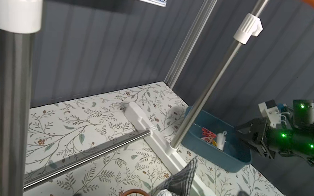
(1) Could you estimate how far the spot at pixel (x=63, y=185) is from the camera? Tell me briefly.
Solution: Looks like 42.6 centimeters.
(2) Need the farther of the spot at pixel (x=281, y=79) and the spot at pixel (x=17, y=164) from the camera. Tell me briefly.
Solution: The spot at pixel (x=281, y=79) is further.
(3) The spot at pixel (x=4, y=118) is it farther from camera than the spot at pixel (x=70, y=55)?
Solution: nope
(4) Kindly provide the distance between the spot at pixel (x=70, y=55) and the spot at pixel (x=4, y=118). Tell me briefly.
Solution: Approximately 40.3 centimeters.
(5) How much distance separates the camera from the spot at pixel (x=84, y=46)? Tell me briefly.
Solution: 53.9 centimeters from the camera.
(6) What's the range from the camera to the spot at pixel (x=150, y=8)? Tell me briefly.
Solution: About 61.1 centimeters from the camera.
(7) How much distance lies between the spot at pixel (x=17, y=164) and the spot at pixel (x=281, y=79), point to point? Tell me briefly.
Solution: Just about 73.4 centimeters.
